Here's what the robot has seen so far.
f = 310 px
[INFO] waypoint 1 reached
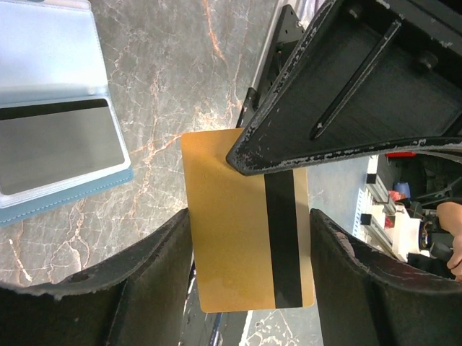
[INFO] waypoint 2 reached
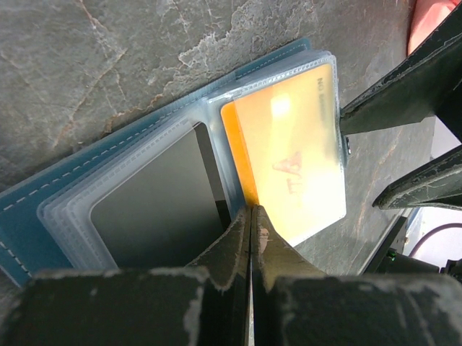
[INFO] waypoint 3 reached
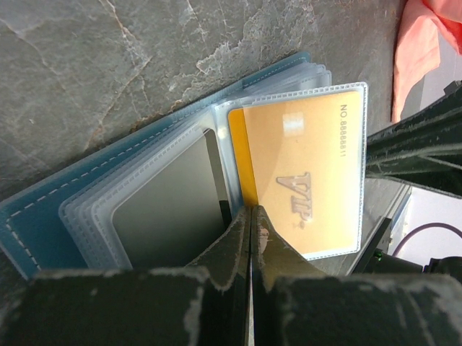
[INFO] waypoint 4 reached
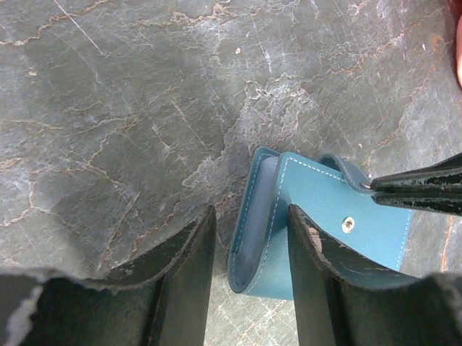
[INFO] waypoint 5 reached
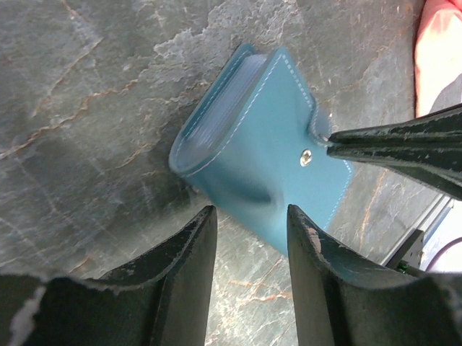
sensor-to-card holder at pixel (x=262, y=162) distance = 14.1 centimeters
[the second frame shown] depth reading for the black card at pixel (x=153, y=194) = 9.7 centimeters
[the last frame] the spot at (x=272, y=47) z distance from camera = 17.0 centimeters
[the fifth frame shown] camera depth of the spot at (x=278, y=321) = 22.7 centimeters
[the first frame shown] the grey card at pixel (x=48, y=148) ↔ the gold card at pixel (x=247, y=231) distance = 16.3 centimeters
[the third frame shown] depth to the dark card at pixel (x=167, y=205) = 10.1 centimeters
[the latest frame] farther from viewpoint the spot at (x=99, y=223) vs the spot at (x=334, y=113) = The spot at (x=334, y=113)
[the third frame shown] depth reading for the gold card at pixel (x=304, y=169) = 13.9 centimeters
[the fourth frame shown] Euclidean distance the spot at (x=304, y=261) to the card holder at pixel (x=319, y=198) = 6.9 centimeters
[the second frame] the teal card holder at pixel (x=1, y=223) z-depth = 7.9 centimeters
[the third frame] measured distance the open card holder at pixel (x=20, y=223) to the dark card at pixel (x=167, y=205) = 3.8 centimeters
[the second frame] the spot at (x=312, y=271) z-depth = 7.5 centimeters
